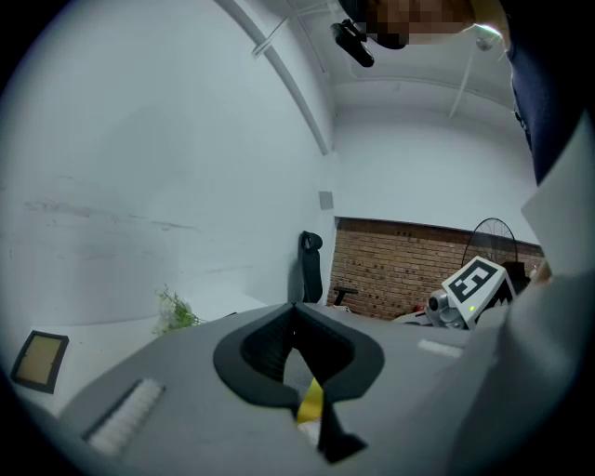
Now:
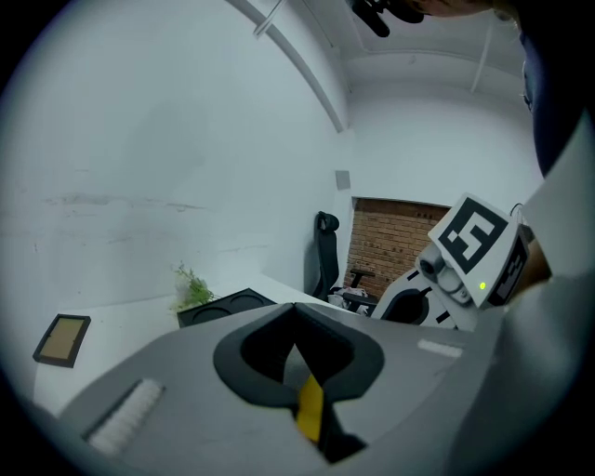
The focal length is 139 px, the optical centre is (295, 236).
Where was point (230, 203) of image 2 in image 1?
[215, 223]
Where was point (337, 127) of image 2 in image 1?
[323, 150]
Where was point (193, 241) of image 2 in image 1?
[177, 261]
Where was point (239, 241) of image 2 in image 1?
[223, 262]
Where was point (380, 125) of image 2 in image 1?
[363, 148]
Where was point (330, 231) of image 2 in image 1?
[314, 249]
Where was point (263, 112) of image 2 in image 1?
[254, 133]
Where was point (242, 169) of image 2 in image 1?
[229, 189]
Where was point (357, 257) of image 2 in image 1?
[340, 275]
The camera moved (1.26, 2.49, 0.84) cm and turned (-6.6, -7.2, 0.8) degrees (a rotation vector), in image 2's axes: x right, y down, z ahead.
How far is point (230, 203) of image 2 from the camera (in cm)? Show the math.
Match in image 1: (215, 223)
Lens distortion: too large to triangulate
Depth by eye ≈ 49.9 cm
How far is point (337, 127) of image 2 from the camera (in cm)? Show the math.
Match in image 1: (323, 150)
Lens distortion: too large to triangulate
Depth by eye ≈ 125.6 cm
